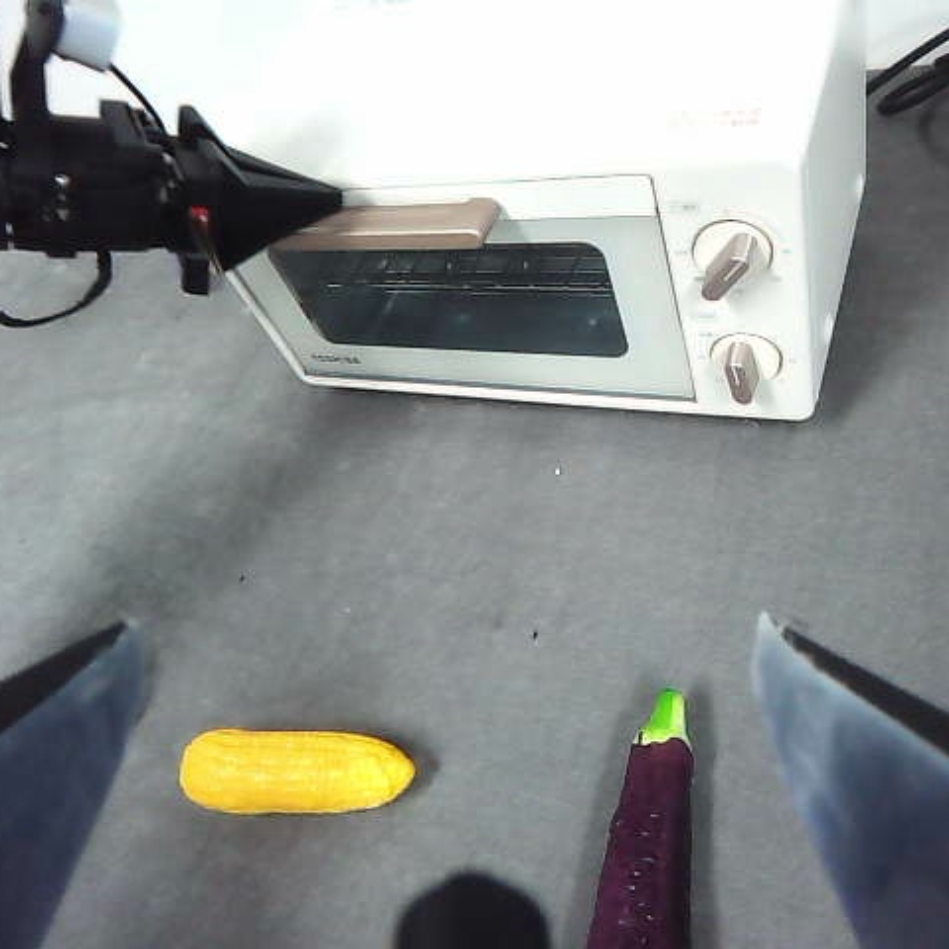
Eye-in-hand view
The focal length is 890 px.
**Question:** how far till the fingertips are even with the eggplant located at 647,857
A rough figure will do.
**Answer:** 19 cm

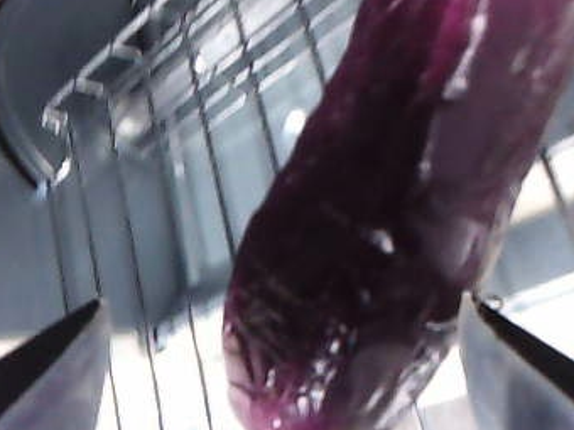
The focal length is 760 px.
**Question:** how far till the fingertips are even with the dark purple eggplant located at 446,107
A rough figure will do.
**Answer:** 1 cm

